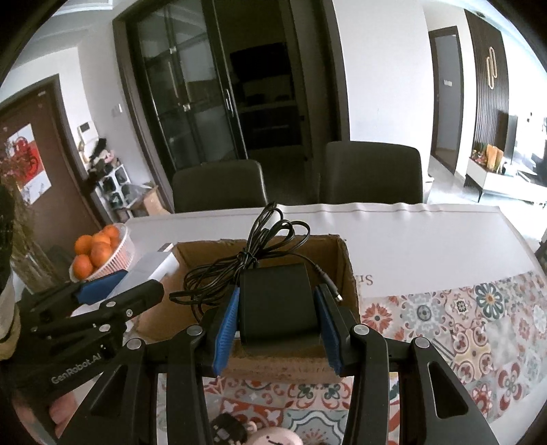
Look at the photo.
Edge to edge, the black power adapter at <278, 319> spans 40 mm.
Looking at the box at <168, 317> and the black power adapter at <278, 319>, what sits nearer the lens is the black power adapter.
